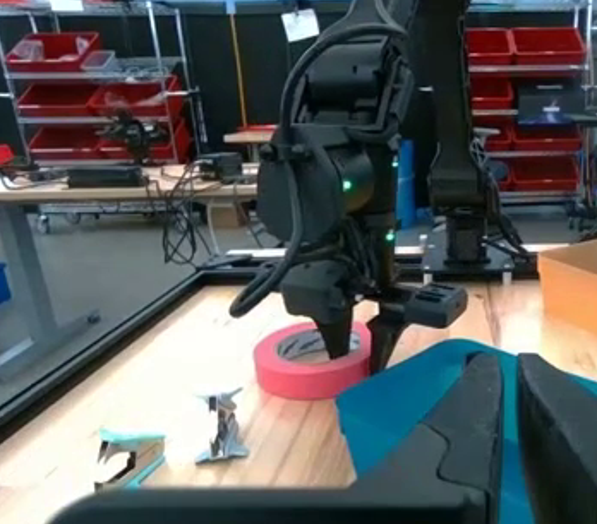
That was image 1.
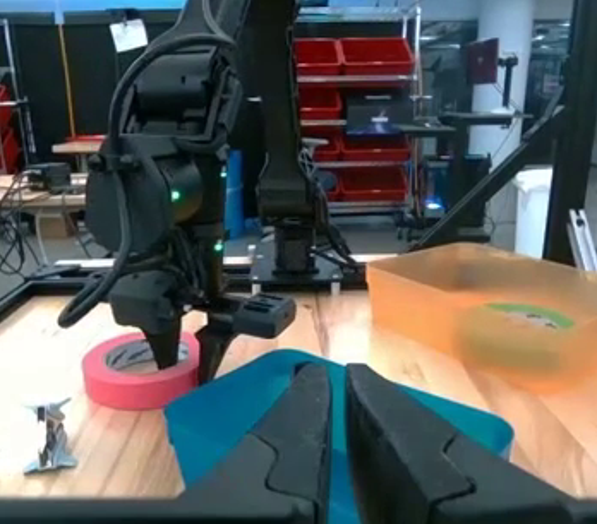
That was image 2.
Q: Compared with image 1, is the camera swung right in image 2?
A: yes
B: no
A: A
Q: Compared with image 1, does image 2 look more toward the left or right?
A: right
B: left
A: A
